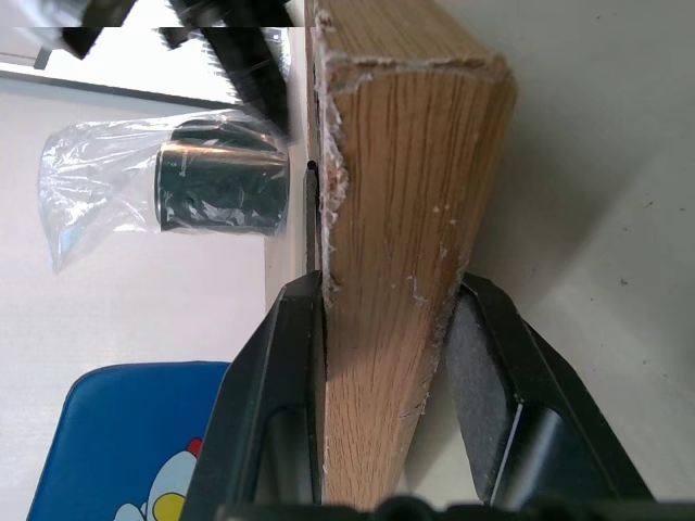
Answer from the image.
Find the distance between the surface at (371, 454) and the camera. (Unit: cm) 13.6 centimetres from the camera.
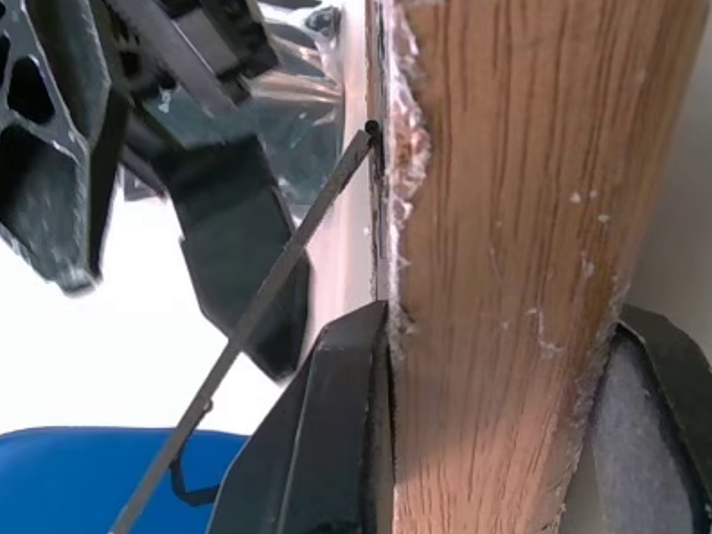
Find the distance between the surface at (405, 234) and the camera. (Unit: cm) 7.1 centimetres from the camera.
